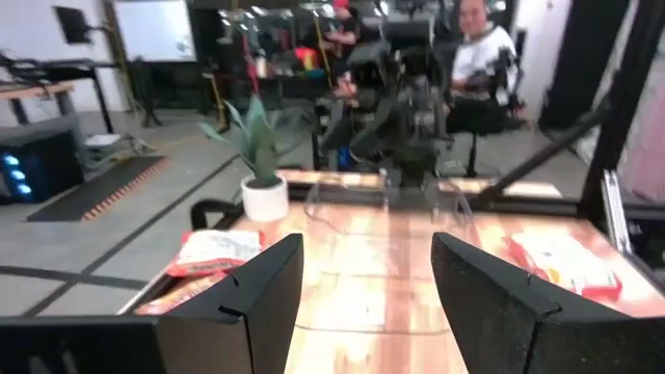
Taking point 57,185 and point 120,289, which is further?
point 57,185

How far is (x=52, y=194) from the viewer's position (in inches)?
123.78

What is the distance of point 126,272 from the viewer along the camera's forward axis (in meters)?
2.105

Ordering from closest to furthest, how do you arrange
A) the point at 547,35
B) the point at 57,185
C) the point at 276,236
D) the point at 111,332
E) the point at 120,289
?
the point at 111,332 → the point at 276,236 → the point at 120,289 → the point at 57,185 → the point at 547,35

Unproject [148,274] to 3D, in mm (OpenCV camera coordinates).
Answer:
(-1175, 532, 2091)

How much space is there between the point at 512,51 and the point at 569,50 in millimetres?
2371

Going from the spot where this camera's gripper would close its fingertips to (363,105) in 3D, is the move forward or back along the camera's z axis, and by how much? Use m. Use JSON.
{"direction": "forward", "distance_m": 0.350}

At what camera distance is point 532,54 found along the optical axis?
4520mm

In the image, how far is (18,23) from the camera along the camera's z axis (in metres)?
3.756

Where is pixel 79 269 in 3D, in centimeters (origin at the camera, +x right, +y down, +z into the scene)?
(-164.9, 51.3, 214.1)

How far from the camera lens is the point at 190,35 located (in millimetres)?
4873

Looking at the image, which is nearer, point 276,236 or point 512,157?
point 276,236

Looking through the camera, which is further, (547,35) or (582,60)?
(547,35)

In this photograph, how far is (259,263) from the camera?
82 mm

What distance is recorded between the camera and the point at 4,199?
306.1cm

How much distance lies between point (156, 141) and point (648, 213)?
5260 millimetres

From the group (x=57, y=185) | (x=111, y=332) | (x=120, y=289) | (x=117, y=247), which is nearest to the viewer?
(x=111, y=332)

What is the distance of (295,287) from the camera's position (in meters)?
0.093

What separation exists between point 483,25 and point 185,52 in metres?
4.423

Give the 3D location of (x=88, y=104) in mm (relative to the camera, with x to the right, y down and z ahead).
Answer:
(-3592, -1242, 4843)

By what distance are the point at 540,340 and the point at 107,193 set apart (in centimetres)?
387.4

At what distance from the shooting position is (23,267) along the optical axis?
2.126 m

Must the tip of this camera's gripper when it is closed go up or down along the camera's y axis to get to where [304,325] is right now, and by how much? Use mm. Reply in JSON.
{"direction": "down", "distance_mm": 172}

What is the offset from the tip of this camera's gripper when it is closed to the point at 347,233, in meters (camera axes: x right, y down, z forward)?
(0.014, 0.071, 0.590)

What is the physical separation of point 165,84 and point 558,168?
5476 mm

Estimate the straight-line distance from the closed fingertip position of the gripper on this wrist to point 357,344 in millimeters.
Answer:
380

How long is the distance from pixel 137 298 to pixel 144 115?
221.83 inches
